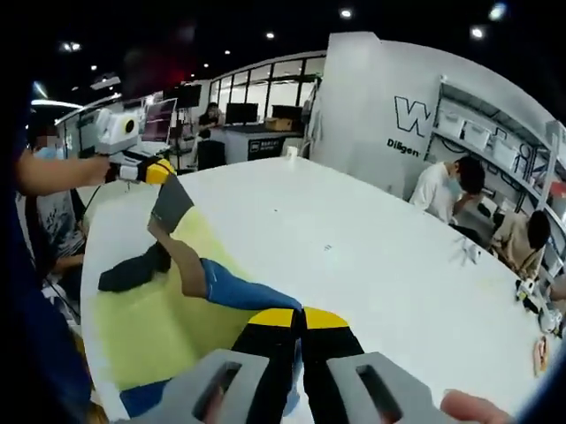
The depth of the spot at pixel (316, 254) is 17in.
From where the picture was taken, the spot at pixel (283, 154) is about 102in away.
From where the picture was taken, the spot at pixel (239, 95) is about 172in away.
